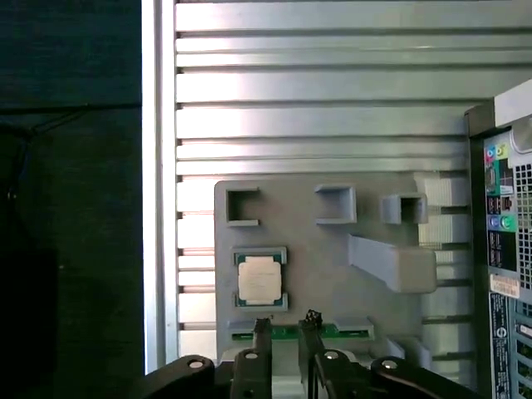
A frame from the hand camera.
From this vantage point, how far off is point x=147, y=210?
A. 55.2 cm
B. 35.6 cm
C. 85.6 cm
B
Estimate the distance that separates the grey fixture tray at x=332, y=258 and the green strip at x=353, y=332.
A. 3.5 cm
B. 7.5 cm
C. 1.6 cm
B
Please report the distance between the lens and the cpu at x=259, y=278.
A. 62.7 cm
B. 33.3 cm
B
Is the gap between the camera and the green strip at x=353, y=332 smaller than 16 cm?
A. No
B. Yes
A
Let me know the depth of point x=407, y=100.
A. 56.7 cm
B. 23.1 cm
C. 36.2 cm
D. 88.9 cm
C
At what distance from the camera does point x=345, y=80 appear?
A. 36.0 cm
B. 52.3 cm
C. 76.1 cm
A
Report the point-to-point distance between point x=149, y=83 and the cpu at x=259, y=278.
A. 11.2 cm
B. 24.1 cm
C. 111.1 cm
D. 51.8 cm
B
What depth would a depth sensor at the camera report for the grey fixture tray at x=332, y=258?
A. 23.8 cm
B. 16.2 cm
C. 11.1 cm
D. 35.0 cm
D
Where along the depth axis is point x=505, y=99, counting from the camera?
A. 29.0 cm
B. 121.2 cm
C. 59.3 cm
A
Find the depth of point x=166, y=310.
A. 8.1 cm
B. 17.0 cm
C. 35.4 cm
C
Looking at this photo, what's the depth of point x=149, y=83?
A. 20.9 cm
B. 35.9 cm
B
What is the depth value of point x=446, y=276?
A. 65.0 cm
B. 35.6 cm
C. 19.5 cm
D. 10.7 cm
B
